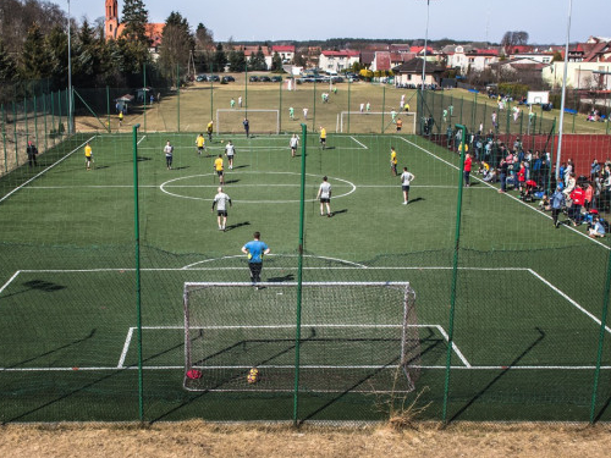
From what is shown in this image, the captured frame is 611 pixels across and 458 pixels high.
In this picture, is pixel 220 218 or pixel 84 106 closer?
pixel 220 218

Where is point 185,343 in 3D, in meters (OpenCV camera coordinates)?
(-2.25, 2.15, 15.51)

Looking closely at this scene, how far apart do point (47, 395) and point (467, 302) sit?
1025cm

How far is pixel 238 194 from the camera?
118ft

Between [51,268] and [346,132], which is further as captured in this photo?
[346,132]

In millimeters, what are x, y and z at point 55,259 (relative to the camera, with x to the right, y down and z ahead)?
(-6999, 852, 23125)

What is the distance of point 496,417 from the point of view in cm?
1376

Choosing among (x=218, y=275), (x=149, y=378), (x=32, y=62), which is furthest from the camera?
(x=32, y=62)

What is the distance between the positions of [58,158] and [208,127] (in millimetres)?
14556

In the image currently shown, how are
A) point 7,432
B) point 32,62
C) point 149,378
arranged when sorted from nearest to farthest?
point 7,432, point 149,378, point 32,62

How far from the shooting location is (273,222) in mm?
30284

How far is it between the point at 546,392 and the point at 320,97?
62608 mm

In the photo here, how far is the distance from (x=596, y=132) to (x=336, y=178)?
2190cm

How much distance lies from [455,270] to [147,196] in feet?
78.0

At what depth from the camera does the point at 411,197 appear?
117 ft

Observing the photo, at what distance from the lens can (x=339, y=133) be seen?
5787cm

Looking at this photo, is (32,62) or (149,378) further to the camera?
(32,62)

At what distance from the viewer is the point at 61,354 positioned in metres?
16.0

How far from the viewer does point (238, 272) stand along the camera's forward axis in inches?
836

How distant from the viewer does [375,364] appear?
15.7 meters

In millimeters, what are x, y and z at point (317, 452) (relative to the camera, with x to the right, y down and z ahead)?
(166, 3261, 12142)

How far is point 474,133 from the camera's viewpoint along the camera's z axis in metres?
43.8

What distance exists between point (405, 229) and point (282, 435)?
17503mm
